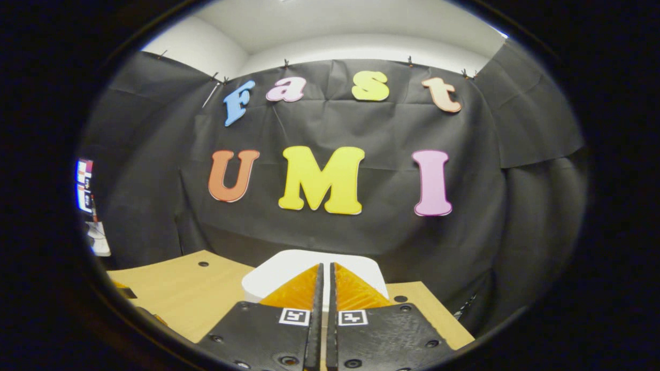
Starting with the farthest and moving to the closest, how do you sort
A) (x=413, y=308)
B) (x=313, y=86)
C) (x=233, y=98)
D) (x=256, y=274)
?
(x=233, y=98)
(x=313, y=86)
(x=256, y=274)
(x=413, y=308)

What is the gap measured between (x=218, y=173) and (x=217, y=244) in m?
0.43

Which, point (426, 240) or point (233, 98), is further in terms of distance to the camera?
point (233, 98)

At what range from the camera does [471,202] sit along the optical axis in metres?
0.54

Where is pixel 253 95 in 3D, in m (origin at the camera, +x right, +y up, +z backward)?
(-0.477, 0.637, -0.847)

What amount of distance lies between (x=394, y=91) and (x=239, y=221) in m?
1.05

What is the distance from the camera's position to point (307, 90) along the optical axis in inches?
31.03

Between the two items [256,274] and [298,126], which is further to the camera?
[298,126]

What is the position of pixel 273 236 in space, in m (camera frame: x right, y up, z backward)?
(-0.244, -0.246, -0.674)

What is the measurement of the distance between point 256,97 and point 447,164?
3.576 ft

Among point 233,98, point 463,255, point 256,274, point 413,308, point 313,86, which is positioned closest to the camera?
point 413,308

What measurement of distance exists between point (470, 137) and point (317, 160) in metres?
0.72

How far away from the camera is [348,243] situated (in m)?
0.64

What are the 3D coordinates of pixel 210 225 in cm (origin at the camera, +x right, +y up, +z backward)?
(-63.5, -23.5, -72.3)

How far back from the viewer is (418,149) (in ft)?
2.07

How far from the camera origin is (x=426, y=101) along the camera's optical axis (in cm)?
64.4

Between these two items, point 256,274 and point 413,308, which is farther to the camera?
point 256,274

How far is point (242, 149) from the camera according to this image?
2.537 feet

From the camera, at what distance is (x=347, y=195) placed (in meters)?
0.66

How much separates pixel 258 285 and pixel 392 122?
2.593 ft

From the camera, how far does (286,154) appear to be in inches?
28.52

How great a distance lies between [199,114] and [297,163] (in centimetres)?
91.3

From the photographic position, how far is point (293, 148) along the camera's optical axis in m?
0.72
